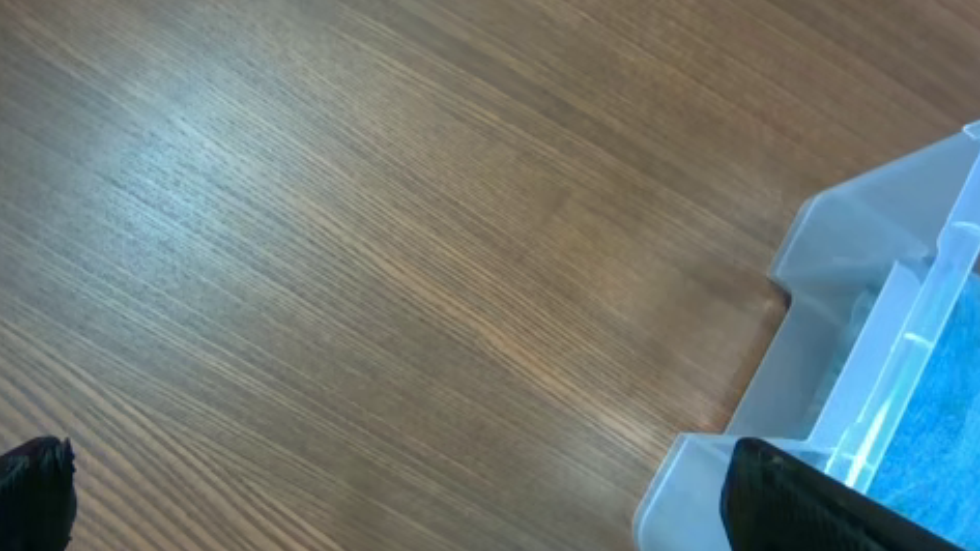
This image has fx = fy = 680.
Align with the blue garment at (970,473): left or right?
[A] right
[B] left
[A] right
Question for the scene: gripper goes 16 inches ahead in its facing direction — is the blue garment at (970,473) still beyond it?
[A] Yes
[B] No
[B] No
Determine the vertical component, in the gripper camera image, of the blue garment at (970,473)'s offset from the gripper's pointing line.
[A] down 6.4 inches
[B] up 6.4 inches
[A] down 6.4 inches
